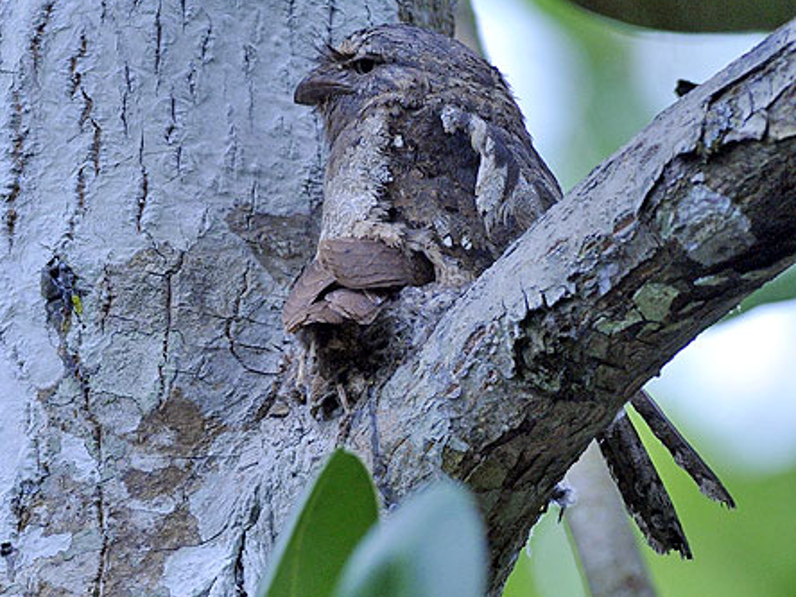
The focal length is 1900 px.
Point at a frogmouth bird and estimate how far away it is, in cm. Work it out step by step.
Position in the image: (445, 212)
Endpoints: (327, 47), (689, 556)
Span in the image = sqrt((689 - 327)^2 + (556 - 47)^2) = 625 px
True span ≈ 22.0 cm
Distance from the camera = focal length * true span / span in the image = 1900 * 22.0 / 625 = 66.9 cm
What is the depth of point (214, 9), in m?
0.658
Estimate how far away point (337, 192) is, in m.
0.647
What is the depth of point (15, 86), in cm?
63.8
